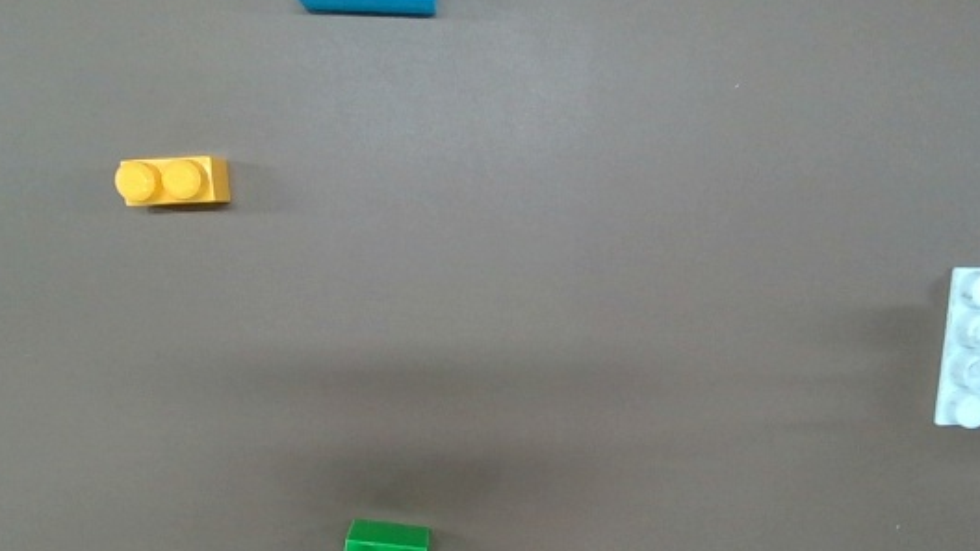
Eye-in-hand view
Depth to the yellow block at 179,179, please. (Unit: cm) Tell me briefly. The yellow block at 179,179 lies at roughly 48.4 centimeters from the camera.
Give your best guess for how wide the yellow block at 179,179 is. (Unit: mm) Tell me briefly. Edge to edge, the yellow block at 179,179 spans 30 millimeters.
